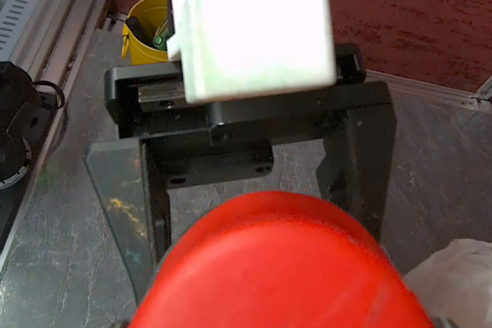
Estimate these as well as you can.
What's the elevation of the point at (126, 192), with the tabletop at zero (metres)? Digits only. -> 0.359
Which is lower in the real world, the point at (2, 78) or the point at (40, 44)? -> point at (40, 44)
